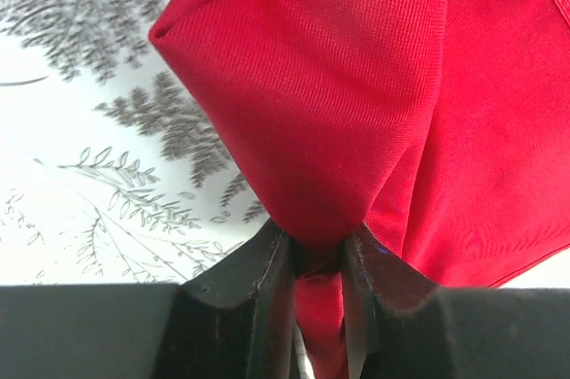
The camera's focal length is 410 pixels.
### On which side, left or right, of the fingers is the bright red soft cloth napkin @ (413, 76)?
right

### I want to know how far the bright red soft cloth napkin is from the camera. (in cm) Number only.
10.5

